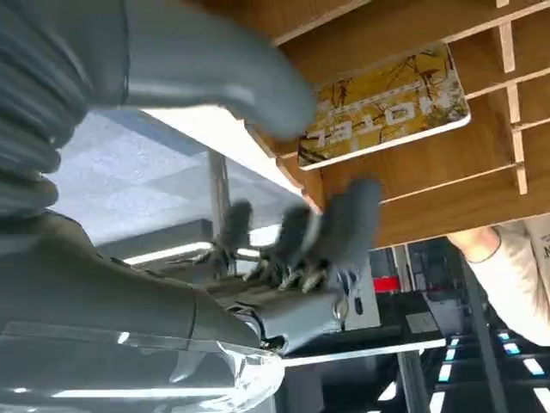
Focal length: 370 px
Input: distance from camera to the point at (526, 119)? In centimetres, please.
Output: ~13.7 cm
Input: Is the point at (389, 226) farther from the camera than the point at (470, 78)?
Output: Yep
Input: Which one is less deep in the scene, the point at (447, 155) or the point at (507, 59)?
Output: The point at (507, 59)
